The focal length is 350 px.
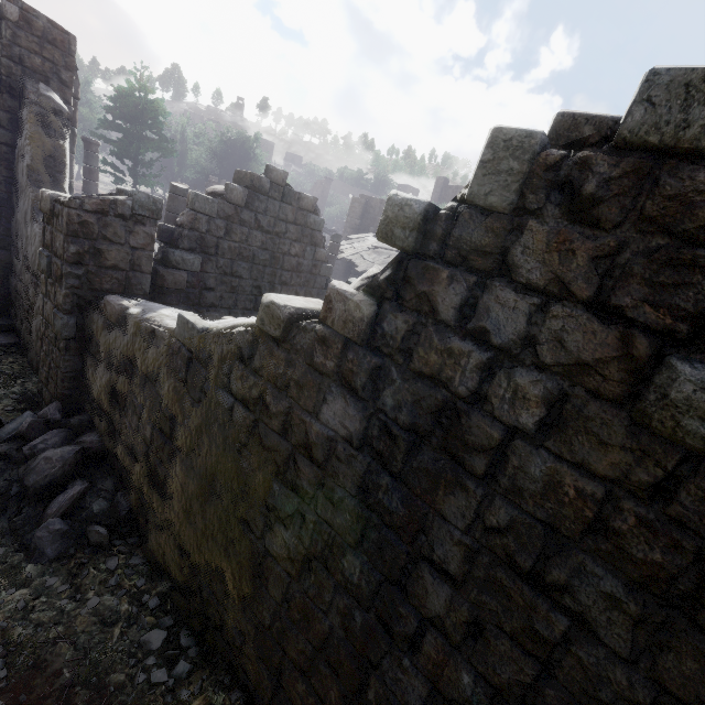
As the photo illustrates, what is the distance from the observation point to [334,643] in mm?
3248

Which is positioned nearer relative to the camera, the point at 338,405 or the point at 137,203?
the point at 338,405

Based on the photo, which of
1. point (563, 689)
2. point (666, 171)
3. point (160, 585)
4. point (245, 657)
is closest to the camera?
point (666, 171)

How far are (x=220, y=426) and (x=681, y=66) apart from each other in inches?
177

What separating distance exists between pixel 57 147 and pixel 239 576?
10217mm

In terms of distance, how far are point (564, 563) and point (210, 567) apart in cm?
407

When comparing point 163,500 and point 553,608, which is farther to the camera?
point 163,500

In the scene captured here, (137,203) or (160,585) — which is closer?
(160,585)

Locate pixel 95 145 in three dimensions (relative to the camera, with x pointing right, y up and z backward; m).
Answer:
(-9.80, 7.87, -13.43)

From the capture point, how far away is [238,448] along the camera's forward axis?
3941 mm

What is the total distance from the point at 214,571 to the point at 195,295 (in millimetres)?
5805

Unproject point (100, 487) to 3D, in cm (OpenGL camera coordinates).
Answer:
(-408, -219, -572)

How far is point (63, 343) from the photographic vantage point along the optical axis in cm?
619

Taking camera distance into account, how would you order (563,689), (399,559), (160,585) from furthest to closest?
(160,585) > (399,559) > (563,689)

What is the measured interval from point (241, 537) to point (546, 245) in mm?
4024

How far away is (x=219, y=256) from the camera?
26.8 ft

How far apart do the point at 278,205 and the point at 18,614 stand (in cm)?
849

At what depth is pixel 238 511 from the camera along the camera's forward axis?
3.94m

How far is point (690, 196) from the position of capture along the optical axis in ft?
5.41

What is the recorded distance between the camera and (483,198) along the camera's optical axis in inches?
86.3

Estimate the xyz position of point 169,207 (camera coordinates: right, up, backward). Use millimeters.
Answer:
(-5167, 4080, -9930)

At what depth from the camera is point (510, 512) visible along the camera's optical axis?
7.32 feet

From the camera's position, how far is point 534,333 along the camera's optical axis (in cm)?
209
